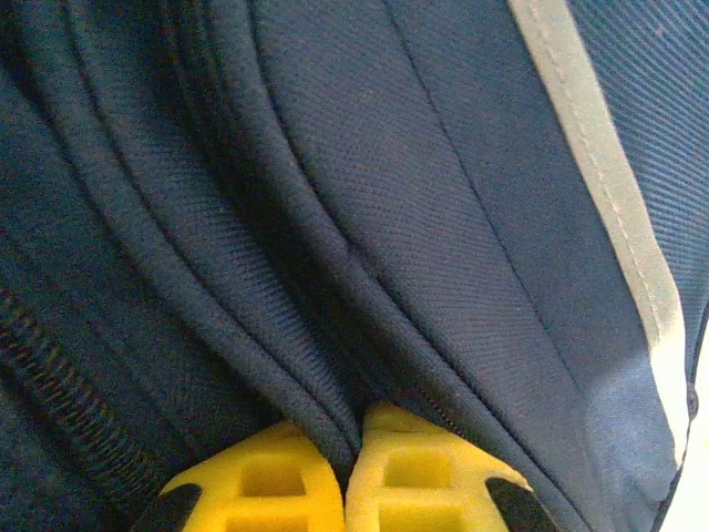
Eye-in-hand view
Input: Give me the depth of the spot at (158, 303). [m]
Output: Approximately 0.07 m.
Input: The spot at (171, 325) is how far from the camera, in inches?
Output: 3 in or so.
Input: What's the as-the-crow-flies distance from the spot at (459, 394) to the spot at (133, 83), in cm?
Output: 8 cm
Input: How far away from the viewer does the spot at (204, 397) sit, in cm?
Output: Depth: 8 cm.
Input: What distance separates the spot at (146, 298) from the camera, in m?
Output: Roughly 0.07 m from the viewpoint.
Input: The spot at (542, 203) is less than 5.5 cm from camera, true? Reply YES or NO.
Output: NO
